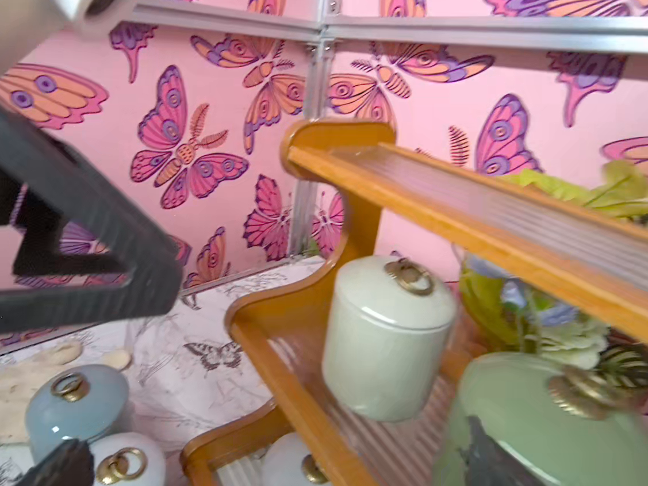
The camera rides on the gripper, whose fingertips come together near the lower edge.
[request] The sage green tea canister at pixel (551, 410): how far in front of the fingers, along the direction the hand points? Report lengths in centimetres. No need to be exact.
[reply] 5 cm or so.
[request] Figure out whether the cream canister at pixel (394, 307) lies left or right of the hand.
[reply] right
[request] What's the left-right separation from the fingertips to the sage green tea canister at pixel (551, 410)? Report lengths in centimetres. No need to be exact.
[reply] 11 cm to the right, roughly.
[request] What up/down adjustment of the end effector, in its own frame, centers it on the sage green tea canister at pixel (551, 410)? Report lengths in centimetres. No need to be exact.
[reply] It's 4 cm down.
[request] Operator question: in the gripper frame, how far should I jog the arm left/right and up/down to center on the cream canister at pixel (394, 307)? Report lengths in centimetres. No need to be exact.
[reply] Shift 7 cm to the right and 4 cm down.
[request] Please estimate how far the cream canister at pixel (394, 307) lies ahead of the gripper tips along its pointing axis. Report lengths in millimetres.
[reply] Roughly 120 mm.
